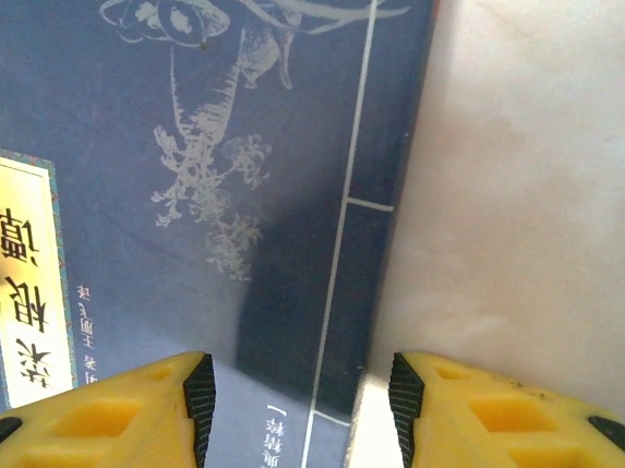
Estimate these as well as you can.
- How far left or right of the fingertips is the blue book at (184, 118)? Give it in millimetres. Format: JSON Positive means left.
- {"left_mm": 26}
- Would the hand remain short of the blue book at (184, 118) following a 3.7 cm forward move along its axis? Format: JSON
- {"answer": false}
